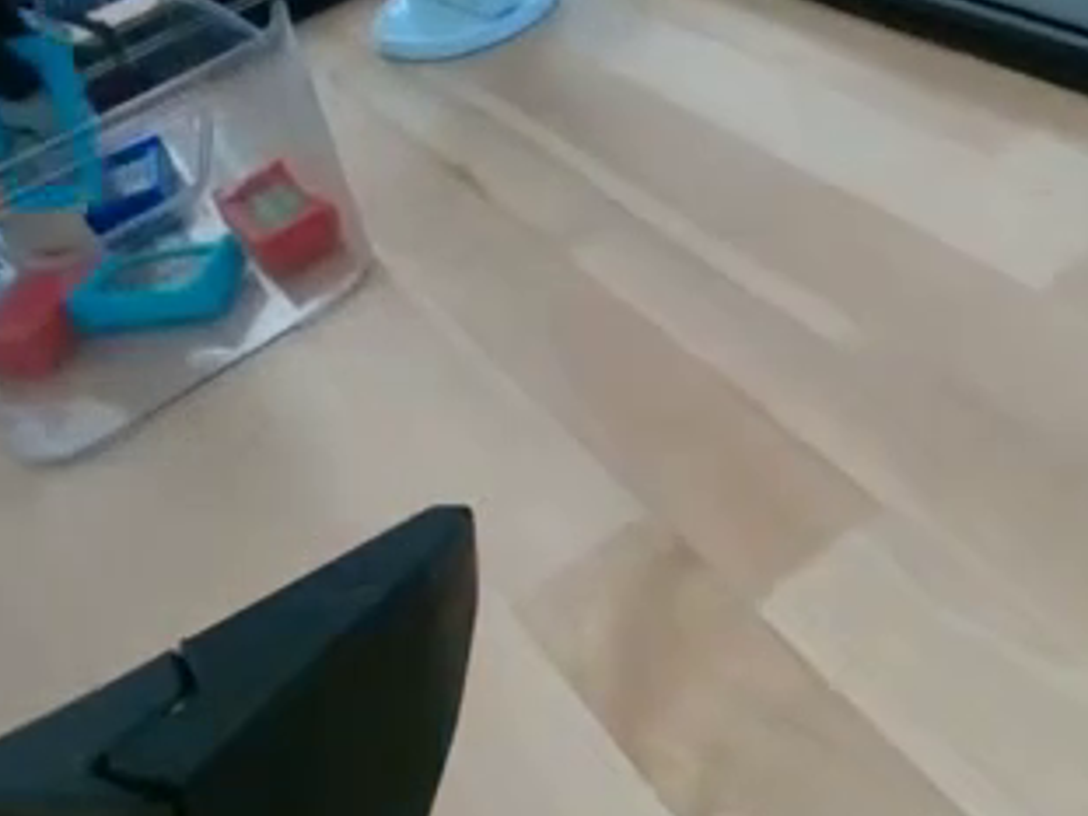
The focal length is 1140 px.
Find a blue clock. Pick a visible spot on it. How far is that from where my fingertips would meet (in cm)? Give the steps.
Where the fingertips would meet: at (822, 557), depth ≈ 10.9 cm
Blue clock: at (169, 285), depth ≈ 43.5 cm
Ahead = object depth − fingertip depth = 43.5 − 10.9 = 32.6 cm
Right of the fingertips ≈ -21.9 cm
Down from the fingertips ≈ -4.8 cm
Total distance = √(ahead² + right² + down²) = √(32.6² + (-21.9)² + (-4.8)²) = 39.6 cm
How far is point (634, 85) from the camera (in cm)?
52.3
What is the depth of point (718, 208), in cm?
43.3
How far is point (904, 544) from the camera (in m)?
0.296
